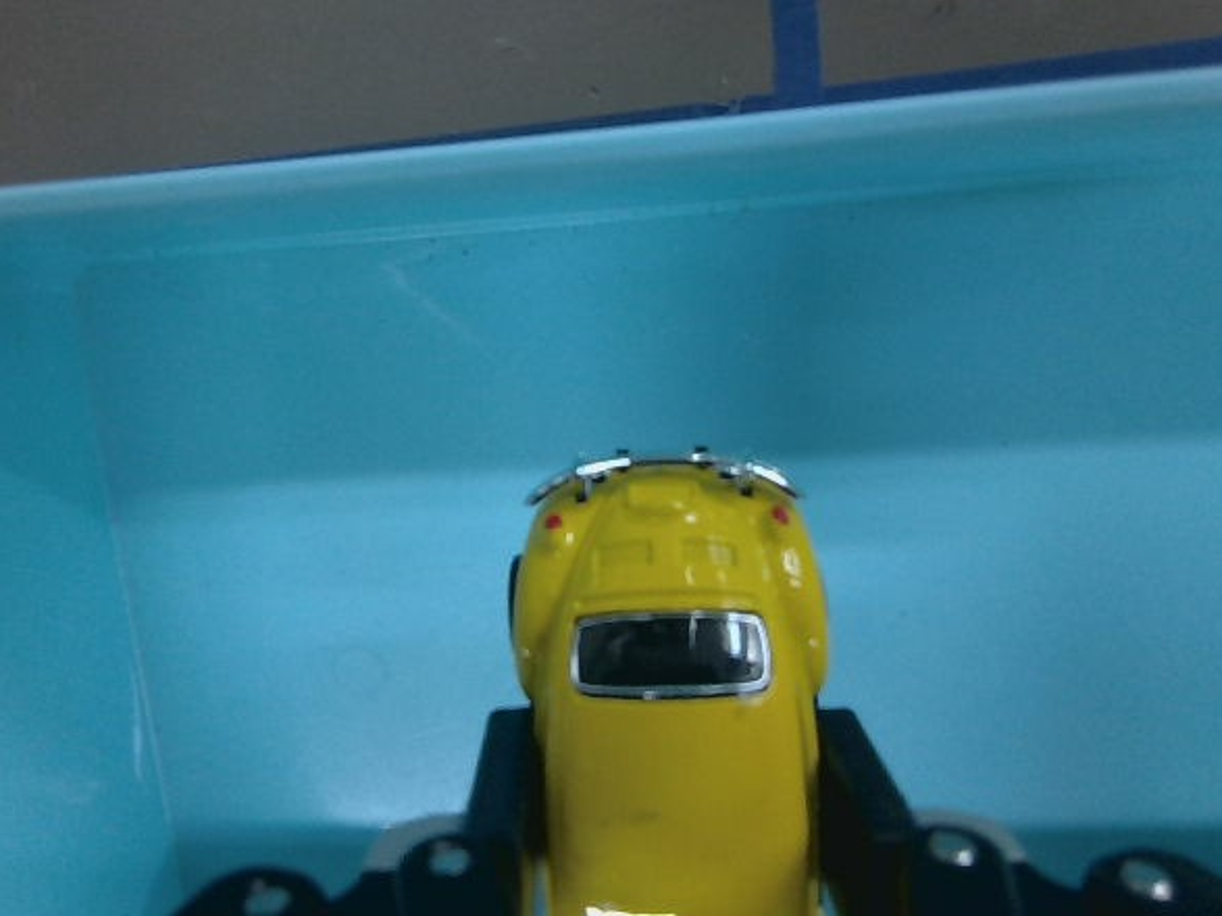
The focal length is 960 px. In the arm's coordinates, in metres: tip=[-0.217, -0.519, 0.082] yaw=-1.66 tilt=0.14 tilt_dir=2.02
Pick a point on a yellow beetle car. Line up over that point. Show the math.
Yellow beetle car: at (669, 706)
Where the gripper would land: (672, 771)
Error right in the image ≈ 0.002 m
Error up in the image ≈ 0.025 m
Image right, in the arm's axes = (cos(yaw), sin(yaw)) = (cos(-1.66), sin(-1.66)) = (-0.089, -0.996)
Image up, in the arm's axes = (-sin(yaw), cos(yaw)) = (0.996, -0.089)
Move = error right × image right + error up × image up = 0.002 × (-0.089, -0.996) + 0.025 × (0.996, -0.089) = (0.025, -0.004) m
Goal = tip + move = (-0.217, -0.519) + (0.025, -0.004) = (-0.192, -0.523) m
Length of the move = √(0.025² + (-0.004)²) = 0.025 m
Lined up already (within 0.02 m)? 0.025 ≥ 0.02, so no
